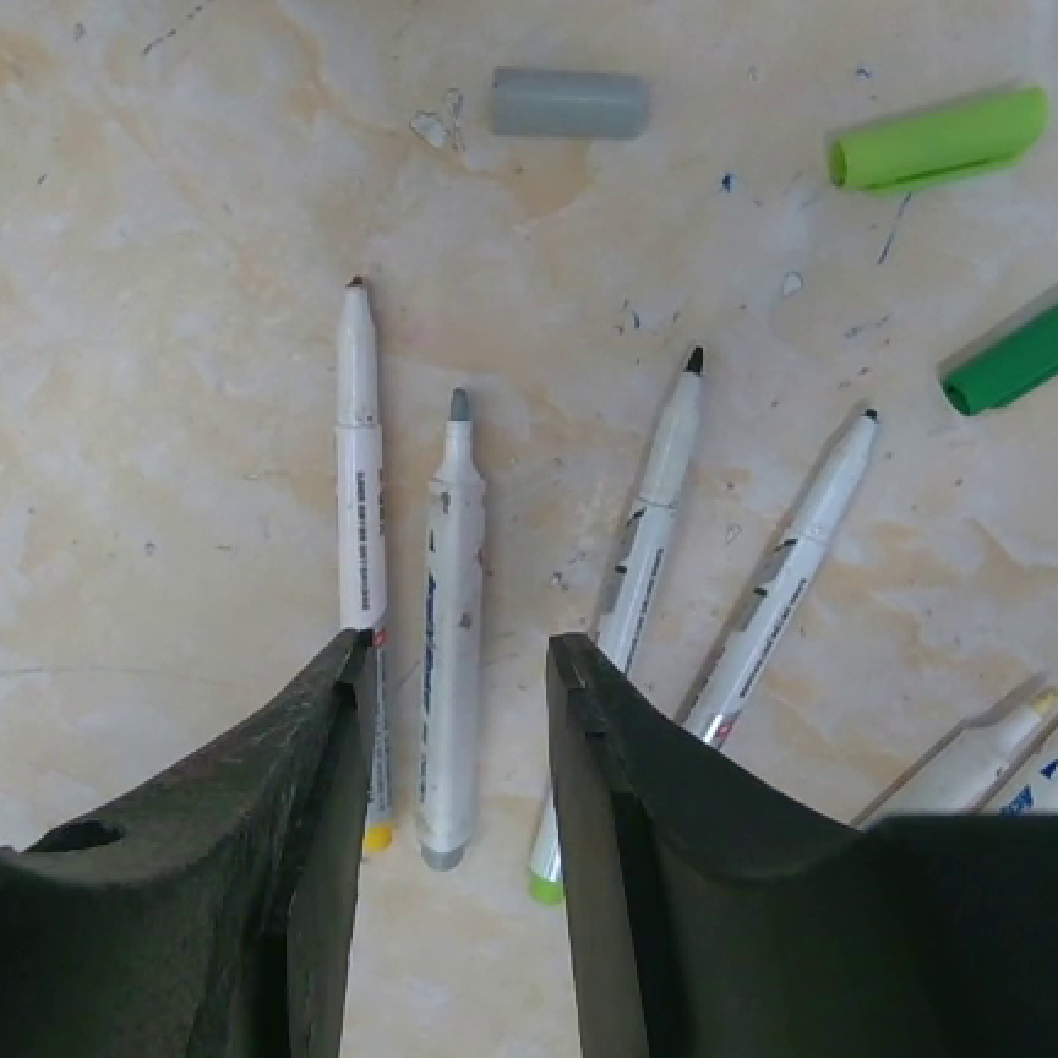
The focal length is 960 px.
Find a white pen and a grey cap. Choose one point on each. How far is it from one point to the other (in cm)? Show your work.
White pen: at (454, 547), depth ~ 20.8 cm
Grey cap: at (535, 101), depth ~ 19.0 cm
Gap across the image ~ 9.1 cm
Depth gap = 20.8 - 19.0 = 1.8 cm
Total distance = sqrt(gap across the image**2 + depth gap**2) = sqrt(9.1**2 + 1.8**2) = 9.3 cm
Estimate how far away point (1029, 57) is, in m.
0.200
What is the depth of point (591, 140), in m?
0.201
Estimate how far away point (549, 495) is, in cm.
21.7
